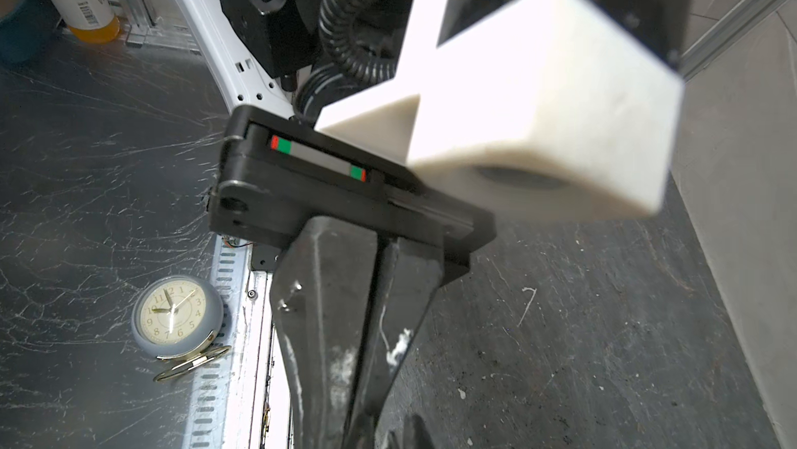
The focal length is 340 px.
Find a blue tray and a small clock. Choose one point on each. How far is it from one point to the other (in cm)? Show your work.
Blue tray: at (7, 41), depth ≈ 45.6 cm
Small clock: at (178, 312), depth ≈ 37.2 cm
Difference across the image ≈ 42.2 cm
Depth difference = 45.6 − 37.2 = 8.4 cm
Straight-line distance = √(difference across the image² + depth difference²) = √(42.2² + 8.4²) = 43.0 cm
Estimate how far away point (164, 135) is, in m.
0.499
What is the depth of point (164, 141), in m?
0.497
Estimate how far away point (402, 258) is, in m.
0.108
